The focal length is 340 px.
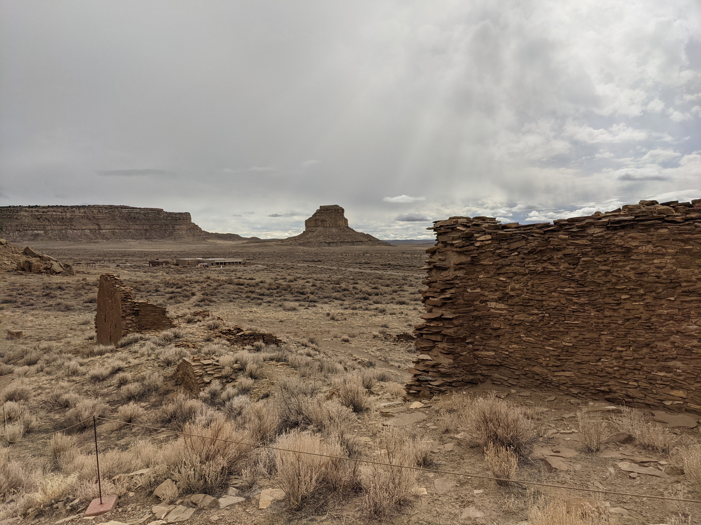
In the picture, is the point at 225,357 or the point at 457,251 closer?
the point at 457,251

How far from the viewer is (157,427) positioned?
6824 millimetres

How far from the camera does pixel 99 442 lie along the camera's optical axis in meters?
6.73

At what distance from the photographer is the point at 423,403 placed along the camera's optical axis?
674cm

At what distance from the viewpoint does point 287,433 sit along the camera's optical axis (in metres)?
5.38

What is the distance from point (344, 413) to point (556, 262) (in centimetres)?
460

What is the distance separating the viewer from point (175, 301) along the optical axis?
76.8ft

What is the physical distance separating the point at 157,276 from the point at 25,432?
32.4 meters

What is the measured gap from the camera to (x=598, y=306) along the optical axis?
5.75 metres

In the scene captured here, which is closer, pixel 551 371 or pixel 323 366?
pixel 551 371

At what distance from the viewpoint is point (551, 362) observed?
20.2 feet

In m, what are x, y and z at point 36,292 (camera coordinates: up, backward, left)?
(-2.10, -24.22, 22.25)

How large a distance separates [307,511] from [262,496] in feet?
2.00

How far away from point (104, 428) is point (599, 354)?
9.79 m

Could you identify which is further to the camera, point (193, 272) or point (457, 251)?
point (193, 272)

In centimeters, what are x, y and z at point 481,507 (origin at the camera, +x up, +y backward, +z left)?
(-238, -331, -127)

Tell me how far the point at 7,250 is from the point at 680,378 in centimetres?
4372

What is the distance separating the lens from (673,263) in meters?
5.16

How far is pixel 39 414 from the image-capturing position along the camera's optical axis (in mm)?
7797

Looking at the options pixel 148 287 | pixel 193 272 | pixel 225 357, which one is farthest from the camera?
pixel 193 272

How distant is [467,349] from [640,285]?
306 cm

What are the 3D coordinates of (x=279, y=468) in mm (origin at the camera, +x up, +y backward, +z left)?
(-2280, -3785, 786)

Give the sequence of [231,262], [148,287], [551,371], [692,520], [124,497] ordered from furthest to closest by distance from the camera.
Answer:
[231,262]
[148,287]
[551,371]
[124,497]
[692,520]
